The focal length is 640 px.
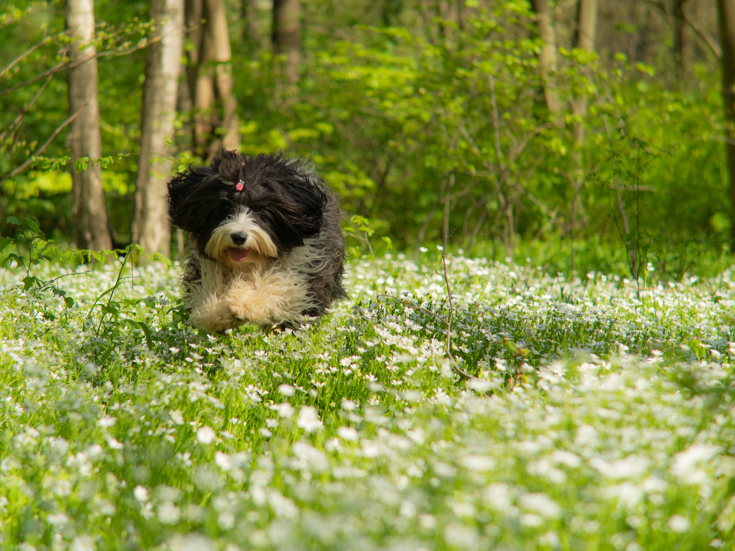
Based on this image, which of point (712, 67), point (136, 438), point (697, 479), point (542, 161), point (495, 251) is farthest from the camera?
point (712, 67)

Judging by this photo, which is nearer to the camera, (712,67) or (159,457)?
(159,457)

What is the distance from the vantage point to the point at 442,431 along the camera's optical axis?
7.16ft

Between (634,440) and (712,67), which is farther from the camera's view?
(712,67)

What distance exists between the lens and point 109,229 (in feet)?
25.5

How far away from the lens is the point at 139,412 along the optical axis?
2463 mm

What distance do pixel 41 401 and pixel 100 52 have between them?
4.92 metres

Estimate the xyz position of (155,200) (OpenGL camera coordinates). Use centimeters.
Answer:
(-263, 93, -799)

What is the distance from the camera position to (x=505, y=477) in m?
1.71

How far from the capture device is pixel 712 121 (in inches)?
381

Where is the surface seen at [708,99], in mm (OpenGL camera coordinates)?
(6476, 3347, -12188)

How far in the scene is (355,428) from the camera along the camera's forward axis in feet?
8.20

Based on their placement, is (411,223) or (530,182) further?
(411,223)

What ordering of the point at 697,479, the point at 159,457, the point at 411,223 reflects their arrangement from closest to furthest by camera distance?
the point at 697,479 < the point at 159,457 < the point at 411,223

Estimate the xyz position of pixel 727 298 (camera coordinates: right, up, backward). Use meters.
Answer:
(2.87, -0.18, -5.11)

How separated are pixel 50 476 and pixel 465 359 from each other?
7.12ft

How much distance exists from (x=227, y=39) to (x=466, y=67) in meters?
4.03

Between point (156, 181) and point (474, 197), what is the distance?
4.91 m

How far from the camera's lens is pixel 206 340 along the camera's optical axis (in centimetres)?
380

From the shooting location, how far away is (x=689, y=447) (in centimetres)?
189

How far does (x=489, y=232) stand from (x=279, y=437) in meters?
8.24

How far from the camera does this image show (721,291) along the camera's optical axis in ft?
17.8

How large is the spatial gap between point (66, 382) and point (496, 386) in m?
2.05
